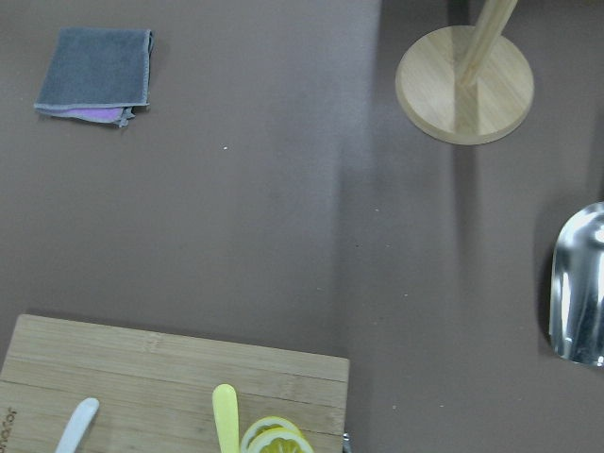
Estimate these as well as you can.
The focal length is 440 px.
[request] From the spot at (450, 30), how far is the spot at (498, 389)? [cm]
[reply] roughly 38.8 centimetres
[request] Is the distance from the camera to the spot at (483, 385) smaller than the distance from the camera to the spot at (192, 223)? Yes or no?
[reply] Yes.
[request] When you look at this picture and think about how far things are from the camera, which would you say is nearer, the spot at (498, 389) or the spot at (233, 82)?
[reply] the spot at (498, 389)
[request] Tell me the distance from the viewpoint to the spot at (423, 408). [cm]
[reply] 39.5 centimetres, roughly.
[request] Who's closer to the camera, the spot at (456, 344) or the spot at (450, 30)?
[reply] It looks like the spot at (456, 344) is nearer.
